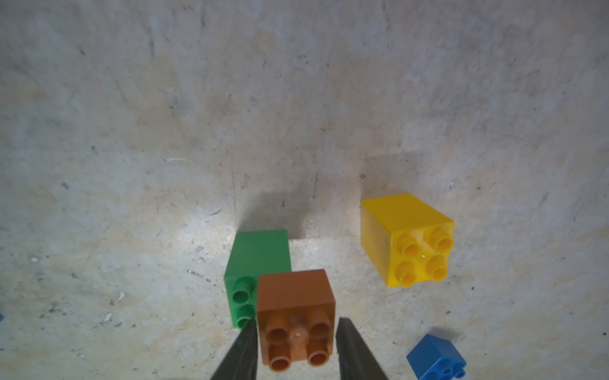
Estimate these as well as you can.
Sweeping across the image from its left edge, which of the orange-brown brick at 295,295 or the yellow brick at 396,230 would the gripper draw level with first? The orange-brown brick.
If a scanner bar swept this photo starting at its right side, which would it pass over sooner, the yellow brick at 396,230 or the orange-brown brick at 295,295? The yellow brick.
